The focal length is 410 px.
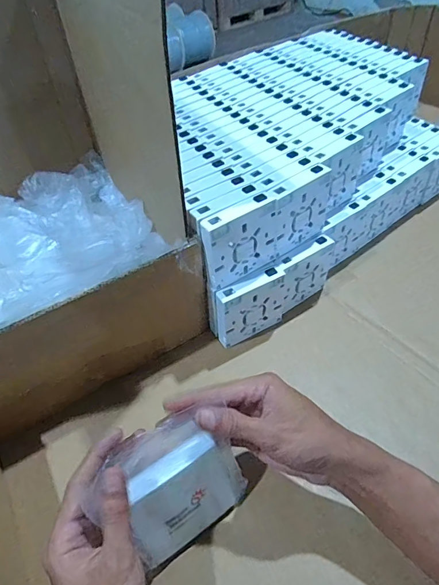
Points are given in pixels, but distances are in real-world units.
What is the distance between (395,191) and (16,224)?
20.31 inches

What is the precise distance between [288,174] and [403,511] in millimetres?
341

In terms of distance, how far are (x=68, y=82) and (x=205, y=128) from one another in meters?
0.188

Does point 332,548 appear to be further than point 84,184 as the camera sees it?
No

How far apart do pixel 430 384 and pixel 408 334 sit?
2.92 inches

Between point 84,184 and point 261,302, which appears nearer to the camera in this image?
point 261,302

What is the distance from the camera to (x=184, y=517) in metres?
0.342

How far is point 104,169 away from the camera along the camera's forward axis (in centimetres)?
61.4

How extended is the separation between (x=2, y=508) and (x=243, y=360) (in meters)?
0.289

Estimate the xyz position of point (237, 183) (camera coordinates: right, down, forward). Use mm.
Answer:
(20, -122, 451)

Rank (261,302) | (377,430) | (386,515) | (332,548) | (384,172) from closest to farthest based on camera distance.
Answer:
(386,515) → (332,548) → (377,430) → (261,302) → (384,172)

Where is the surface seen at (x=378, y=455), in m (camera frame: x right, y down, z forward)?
(0.126, 0.129, 0.320)

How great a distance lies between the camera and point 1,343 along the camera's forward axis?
1.173 feet

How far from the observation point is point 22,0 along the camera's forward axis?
459 millimetres

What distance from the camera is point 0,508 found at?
37.8 centimetres

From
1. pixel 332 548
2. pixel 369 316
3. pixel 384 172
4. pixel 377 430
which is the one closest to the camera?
pixel 332 548

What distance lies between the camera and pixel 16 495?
396 mm

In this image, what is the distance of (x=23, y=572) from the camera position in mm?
351

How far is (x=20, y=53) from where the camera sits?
0.491 metres

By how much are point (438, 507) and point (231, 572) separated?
7.03 inches

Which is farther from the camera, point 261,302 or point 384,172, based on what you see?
point 384,172

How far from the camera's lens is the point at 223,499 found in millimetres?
366

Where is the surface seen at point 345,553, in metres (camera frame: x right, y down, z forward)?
(0.110, 0.227, 0.353)
